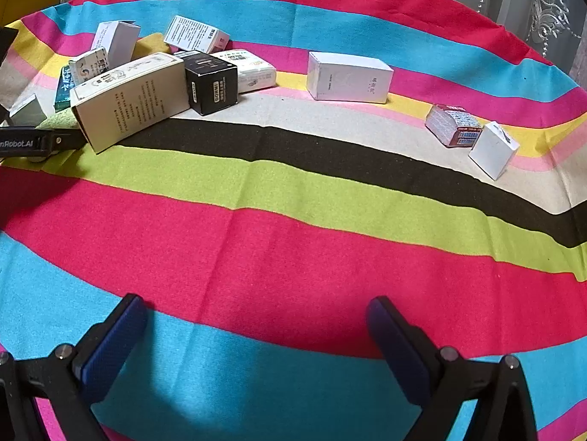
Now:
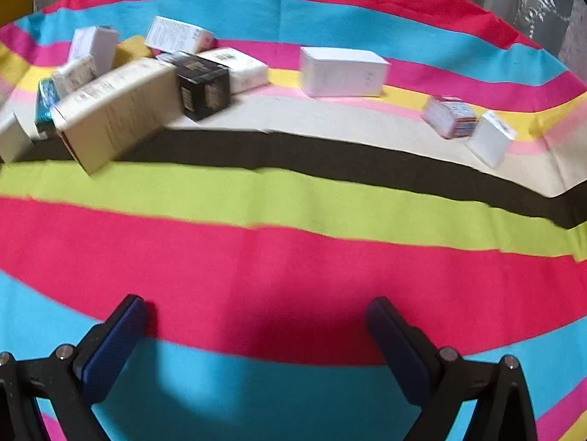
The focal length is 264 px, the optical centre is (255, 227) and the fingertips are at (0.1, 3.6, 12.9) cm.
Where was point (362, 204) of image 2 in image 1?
[351, 199]
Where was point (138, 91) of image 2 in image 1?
[148, 81]
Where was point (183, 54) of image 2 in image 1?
[198, 52]
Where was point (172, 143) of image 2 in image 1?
[176, 132]
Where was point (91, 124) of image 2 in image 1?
[102, 107]
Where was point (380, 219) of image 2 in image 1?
[368, 215]
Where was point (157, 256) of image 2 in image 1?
[148, 229]
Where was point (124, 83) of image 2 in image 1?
[136, 72]
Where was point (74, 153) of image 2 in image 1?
[85, 133]
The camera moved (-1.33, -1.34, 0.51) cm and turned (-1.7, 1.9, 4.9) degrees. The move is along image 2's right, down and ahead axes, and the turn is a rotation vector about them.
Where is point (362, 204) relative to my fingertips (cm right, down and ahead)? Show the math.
Same point in image 1: (351, 199)
Lens distortion: too large to triangulate
Estimated depth: about 15.7 cm
Right of the camera: about 6.8 cm
Down from the camera: about -1.4 cm
From the fingertips = (right, down, depth) - fingertips = (6.8, -1.4, 15.7) - (0.1, 3.6, 12.9) = (6.7, -5.0, 2.8) cm
Would closing now pinch that exact spot? no
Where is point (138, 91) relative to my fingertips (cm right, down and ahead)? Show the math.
Same point in image 1: (148, 81)
Lens distortion: too large to triangulate
Estimated depth: about 17.2 cm
Right of the camera: about -9.1 cm
Down from the camera: about -10.6 cm
From the fingertips = (right, down, depth) - fingertips = (-9.1, -10.6, 17.2) - (0.1, 3.6, 12.9) = (-9.2, -14.2, 4.3) cm
Would closing now pinch that exact spot? no
